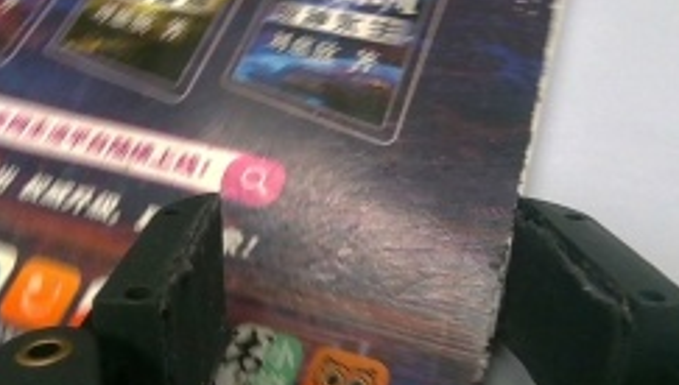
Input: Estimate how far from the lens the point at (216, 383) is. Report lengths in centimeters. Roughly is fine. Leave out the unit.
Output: 9
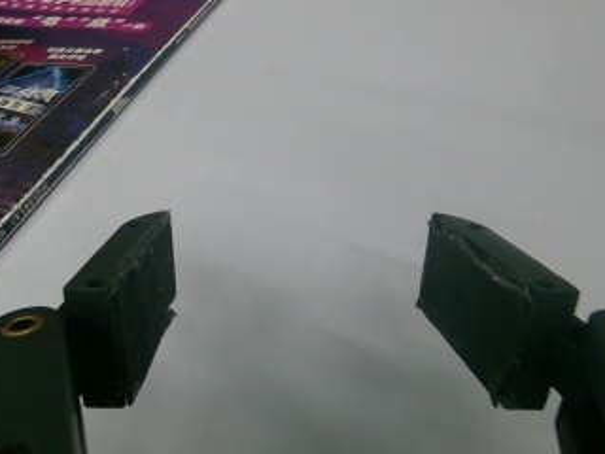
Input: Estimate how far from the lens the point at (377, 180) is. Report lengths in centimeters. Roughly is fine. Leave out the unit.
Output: 16
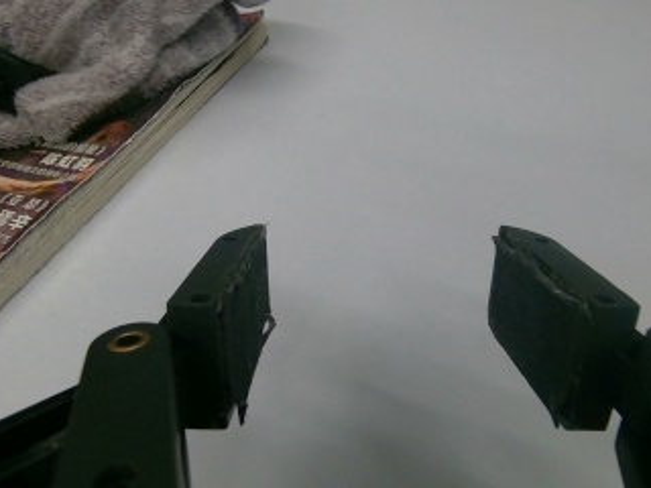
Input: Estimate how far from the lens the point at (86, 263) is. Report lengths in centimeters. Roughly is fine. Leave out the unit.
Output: 16
